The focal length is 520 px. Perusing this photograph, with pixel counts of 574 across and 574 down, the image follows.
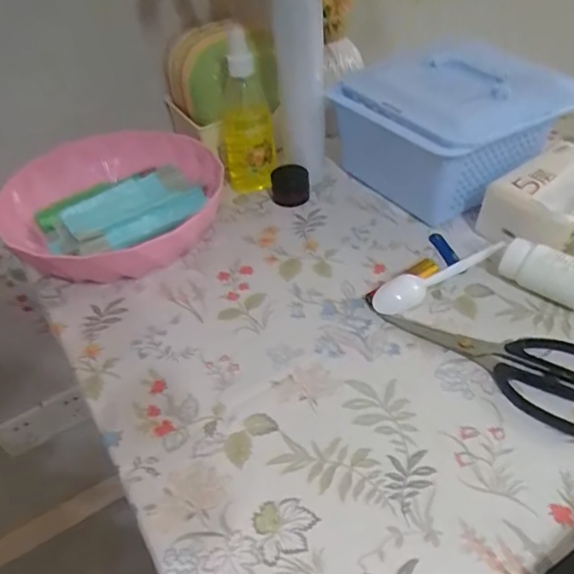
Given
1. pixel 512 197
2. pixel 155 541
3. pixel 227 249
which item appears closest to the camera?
pixel 155 541

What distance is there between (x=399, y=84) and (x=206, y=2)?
9.74 inches

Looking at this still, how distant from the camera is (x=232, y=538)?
1.096ft

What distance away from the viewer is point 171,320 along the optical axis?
0.483m

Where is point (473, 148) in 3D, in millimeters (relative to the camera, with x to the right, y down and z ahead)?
(172, -128, 475)

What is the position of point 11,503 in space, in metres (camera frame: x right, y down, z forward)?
(-0.502, 0.394, 0.941)

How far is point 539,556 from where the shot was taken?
1.045 feet

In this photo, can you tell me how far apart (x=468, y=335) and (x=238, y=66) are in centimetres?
35.8

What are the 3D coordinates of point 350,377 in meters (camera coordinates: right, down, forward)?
(0.052, 0.074, 0.423)

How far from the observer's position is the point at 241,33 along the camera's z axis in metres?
0.519

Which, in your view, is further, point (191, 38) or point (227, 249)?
point (191, 38)

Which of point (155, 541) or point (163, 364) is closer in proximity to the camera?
point (155, 541)

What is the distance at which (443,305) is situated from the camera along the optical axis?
476 mm

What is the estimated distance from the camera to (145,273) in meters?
0.529

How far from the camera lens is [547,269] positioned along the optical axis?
451mm

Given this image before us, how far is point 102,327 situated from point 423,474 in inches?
12.22

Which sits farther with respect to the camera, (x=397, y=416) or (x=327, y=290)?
(x=327, y=290)

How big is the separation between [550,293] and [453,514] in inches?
8.64

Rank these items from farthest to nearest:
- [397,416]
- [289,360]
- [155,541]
[289,360] > [397,416] > [155,541]

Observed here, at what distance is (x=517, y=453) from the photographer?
1.202ft

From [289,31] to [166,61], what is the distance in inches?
6.73

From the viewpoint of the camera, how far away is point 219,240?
1.823 feet

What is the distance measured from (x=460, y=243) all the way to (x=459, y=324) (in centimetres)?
12.2
